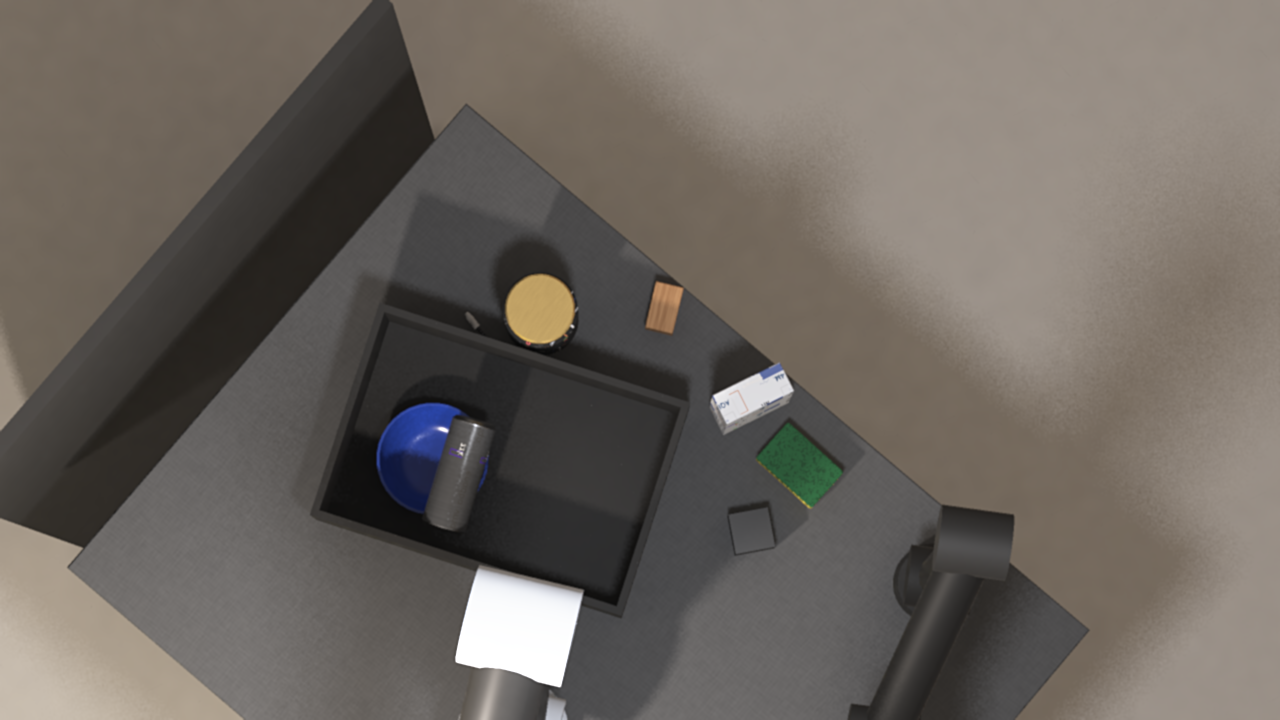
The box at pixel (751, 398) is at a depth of 5.1 m.
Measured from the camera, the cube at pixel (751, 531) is 5.2 m away.
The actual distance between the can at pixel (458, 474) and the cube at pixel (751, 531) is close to 0.4 m.
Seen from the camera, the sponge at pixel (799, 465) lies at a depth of 5.3 m.
